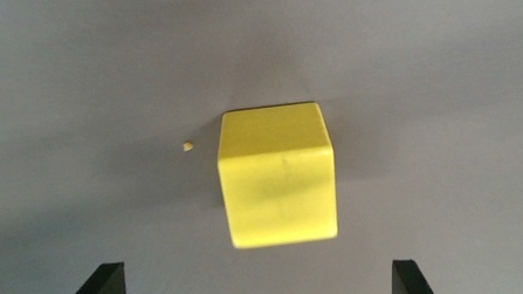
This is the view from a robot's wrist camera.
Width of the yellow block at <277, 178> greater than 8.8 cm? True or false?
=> false
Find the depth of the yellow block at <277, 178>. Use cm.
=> approx. 18.8 cm
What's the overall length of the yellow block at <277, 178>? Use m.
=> approx. 0.067 m
